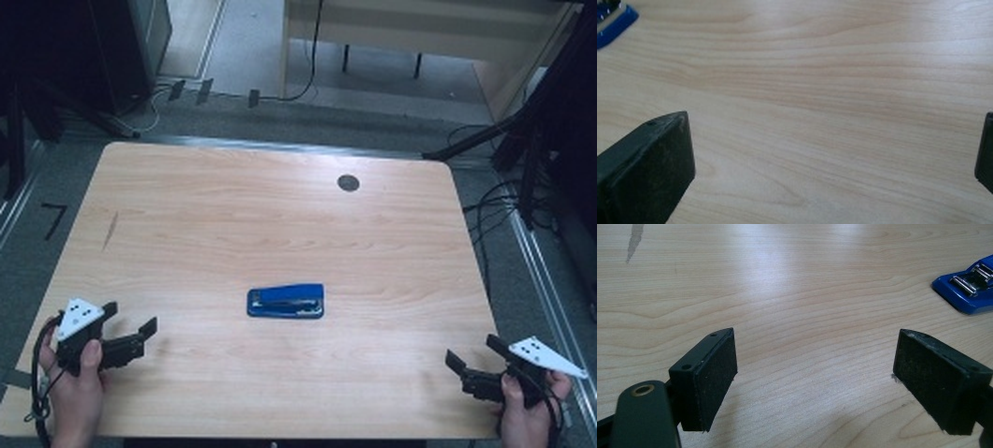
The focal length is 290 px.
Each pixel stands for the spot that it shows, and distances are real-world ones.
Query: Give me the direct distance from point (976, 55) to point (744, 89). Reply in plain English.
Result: Best guess: 5.3in.
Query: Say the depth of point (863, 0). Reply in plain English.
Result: About 8.4in.
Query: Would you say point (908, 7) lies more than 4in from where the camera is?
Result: Yep.
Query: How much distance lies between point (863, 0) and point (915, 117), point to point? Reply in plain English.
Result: roughly 4.5in
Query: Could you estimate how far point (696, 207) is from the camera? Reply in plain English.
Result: It's 5.4in away.
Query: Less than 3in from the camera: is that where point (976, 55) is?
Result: Nope.
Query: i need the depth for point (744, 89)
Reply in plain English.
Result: 7.1in, roughly.
